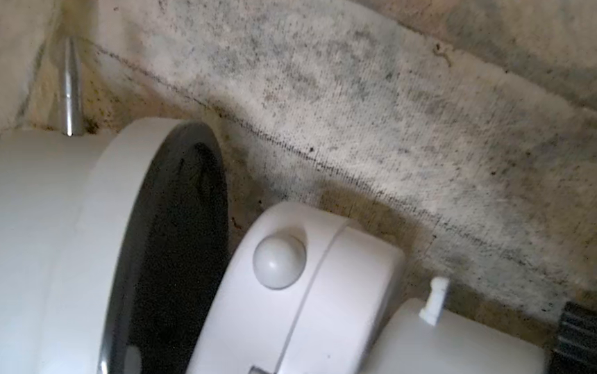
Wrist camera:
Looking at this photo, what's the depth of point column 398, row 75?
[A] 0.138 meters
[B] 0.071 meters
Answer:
A
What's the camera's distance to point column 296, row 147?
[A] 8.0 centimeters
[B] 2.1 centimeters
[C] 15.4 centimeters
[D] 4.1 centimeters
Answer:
C
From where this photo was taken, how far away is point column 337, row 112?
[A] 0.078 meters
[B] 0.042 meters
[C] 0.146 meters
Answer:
C
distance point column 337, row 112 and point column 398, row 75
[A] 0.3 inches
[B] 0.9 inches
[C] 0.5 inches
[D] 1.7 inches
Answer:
B
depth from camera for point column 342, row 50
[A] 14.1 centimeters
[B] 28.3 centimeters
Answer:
A
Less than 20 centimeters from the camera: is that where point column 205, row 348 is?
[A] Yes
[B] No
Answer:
A
